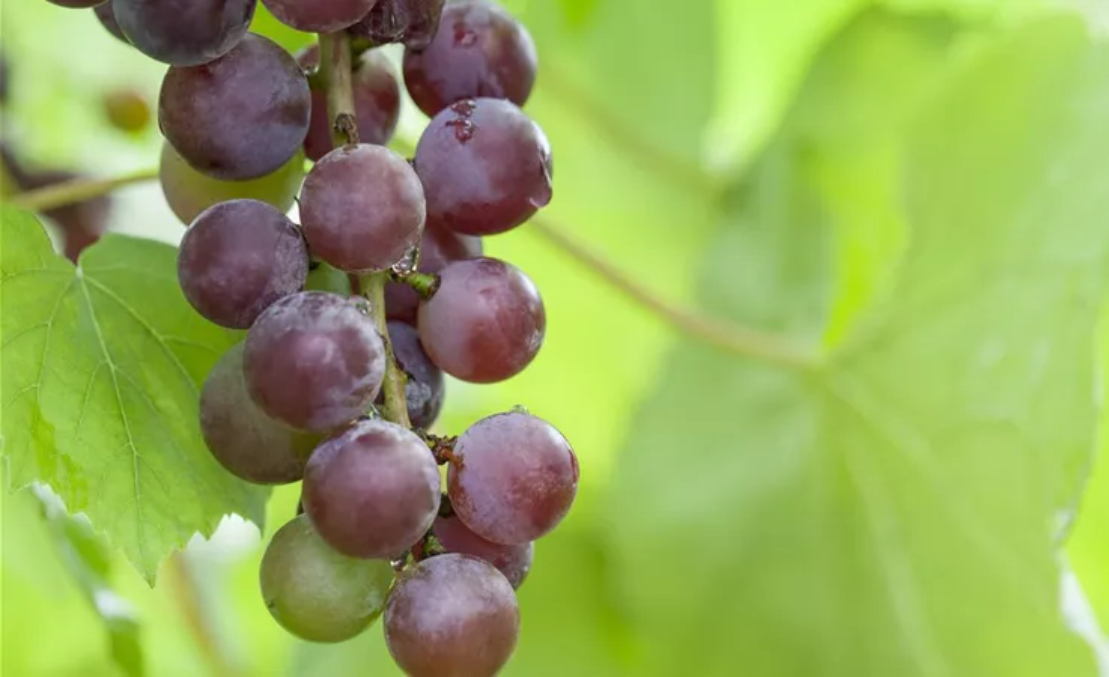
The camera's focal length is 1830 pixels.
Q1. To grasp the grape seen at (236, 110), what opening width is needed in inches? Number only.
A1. 0.7

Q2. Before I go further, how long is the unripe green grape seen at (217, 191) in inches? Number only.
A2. 0.7

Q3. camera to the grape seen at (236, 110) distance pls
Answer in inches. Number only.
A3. 8.3

